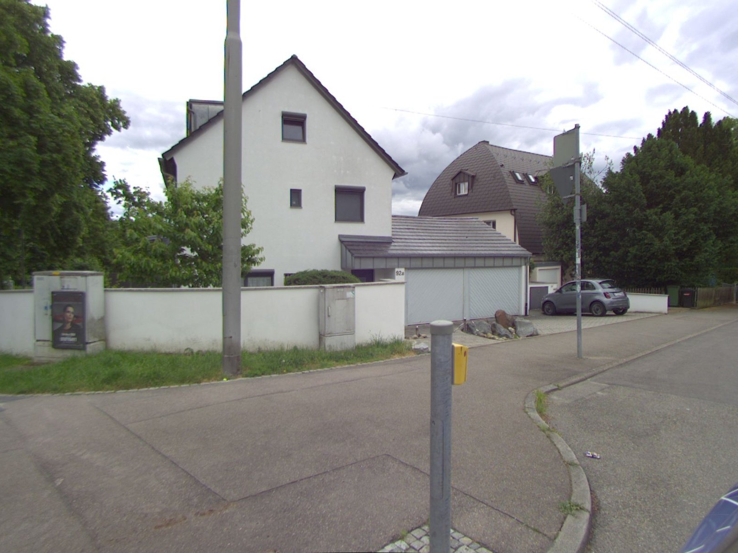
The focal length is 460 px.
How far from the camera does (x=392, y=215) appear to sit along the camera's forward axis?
20.9m

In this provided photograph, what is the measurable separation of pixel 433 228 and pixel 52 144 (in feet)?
46.3

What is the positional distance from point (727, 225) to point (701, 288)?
3.16 m

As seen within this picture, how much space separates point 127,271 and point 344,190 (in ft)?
29.5

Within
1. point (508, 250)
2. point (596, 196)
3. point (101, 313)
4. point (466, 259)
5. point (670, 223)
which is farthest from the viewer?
point (596, 196)

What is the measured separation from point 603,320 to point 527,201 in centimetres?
1550

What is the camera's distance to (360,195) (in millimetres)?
17402

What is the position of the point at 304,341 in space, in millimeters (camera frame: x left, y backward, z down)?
(1169, -8317, 1127)

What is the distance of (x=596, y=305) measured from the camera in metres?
18.5

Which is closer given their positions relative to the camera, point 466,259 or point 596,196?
point 466,259

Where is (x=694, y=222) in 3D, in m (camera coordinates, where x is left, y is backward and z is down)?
(-15.27, -21.47, -2.42)

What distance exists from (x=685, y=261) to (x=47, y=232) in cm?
3223

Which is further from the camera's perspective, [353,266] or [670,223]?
[670,223]

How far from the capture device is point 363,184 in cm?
1734

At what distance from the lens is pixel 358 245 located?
54.7 feet

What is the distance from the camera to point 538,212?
1050 inches

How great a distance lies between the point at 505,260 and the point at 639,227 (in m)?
8.24

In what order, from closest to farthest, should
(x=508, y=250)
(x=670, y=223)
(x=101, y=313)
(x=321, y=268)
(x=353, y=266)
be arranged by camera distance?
(x=101, y=313) < (x=321, y=268) < (x=353, y=266) < (x=508, y=250) < (x=670, y=223)

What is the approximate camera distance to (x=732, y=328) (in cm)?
1398

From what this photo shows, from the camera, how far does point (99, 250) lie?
37.7 meters

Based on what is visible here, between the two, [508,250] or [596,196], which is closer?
[508,250]

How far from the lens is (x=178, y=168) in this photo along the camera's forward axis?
14.9 metres

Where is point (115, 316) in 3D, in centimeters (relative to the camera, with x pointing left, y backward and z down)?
(429, -774, 65)
